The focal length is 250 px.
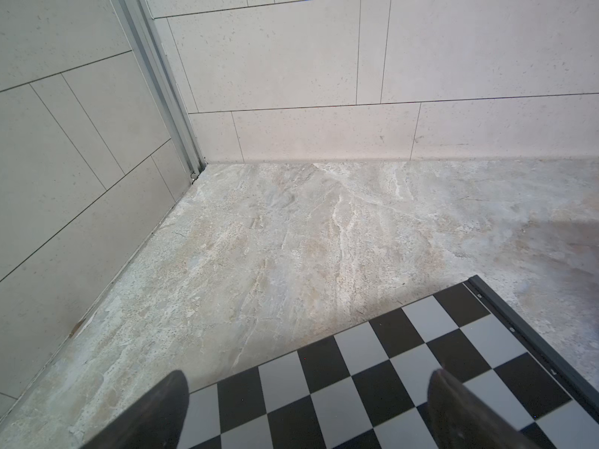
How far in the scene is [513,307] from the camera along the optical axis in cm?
20.2

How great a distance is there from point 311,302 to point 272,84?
0.324 meters

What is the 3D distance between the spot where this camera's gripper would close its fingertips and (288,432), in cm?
7.3

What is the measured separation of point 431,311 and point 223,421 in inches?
5.81

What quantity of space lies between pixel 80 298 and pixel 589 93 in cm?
69.5

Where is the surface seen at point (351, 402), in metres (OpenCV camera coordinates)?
(0.030, 0.096, 0.141)

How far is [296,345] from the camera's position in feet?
0.678

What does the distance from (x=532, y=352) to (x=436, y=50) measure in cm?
34.7

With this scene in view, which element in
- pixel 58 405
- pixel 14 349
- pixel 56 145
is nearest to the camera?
pixel 58 405

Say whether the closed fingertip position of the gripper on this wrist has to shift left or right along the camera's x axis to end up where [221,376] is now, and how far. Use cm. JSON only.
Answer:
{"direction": "left", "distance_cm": 6.6}

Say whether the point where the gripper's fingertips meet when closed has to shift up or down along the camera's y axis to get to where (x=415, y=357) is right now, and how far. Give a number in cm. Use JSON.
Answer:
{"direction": "down", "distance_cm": 2.5}

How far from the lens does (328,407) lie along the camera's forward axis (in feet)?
0.468

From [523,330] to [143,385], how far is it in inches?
10.83

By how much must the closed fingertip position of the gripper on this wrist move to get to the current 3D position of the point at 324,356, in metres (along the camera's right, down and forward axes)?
(0.011, 0.028, 0.067)

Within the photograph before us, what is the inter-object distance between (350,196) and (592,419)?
0.887 ft

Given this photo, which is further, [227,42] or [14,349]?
[227,42]

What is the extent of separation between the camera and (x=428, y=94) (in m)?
0.361

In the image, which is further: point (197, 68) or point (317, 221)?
point (197, 68)

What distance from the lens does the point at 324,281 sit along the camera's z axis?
0.817ft

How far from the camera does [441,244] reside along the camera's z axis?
26.2 cm

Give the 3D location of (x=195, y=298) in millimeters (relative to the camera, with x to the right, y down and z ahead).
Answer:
(-103, 70, 256)

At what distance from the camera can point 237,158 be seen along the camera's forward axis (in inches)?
19.39

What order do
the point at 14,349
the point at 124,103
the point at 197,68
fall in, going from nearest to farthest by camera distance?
the point at 14,349, the point at 124,103, the point at 197,68

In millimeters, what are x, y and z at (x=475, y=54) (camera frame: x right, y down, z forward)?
(232, -209, 323)

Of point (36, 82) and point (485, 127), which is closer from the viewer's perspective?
point (36, 82)

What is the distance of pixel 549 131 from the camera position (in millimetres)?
356

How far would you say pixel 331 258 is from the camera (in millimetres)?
269
